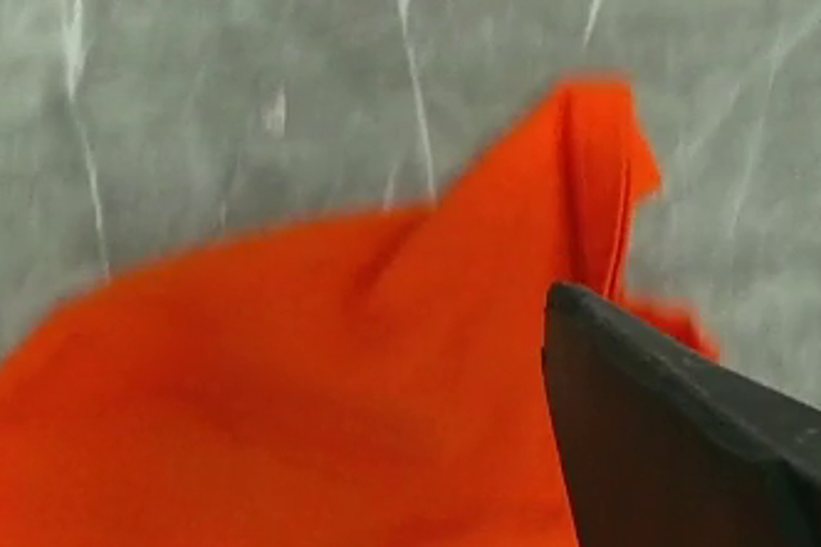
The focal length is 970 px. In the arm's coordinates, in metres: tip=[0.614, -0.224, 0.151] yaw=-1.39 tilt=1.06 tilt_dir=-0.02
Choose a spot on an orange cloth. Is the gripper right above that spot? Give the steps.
Orange cloth: pixel (258, 530)
Going straight down, the gripper lands at: (132, 307)
Gap right in the picture ≈ 0.037 m
Gap up in the picture ≈ -0.061 m
Picture right, in the arm's axes = (cos(yaw), sin(yaw)) = (cos(-1.39), sin(-1.39)) = (0.180, -0.984)
Picture up, in the arm's axes = (-sin(yaw), cos(yaw)) = (0.984, 0.180)
Move = gap right * picture right + gap up * picture up = 0.037 * (0.180, -0.984) + (-0.061) * (0.984, 0.180) = (-0.053, -0.047) m
Goal = tip + move = (0.614, -0.224) + (-0.053, -0.047) = (0.561, -0.271) m
Length of the move = sqrt((-0.053)^2 + (-0.047)^2) = 0.071 m
Lined up (within 0.02 m)? 0.071 >= 0.02, so no
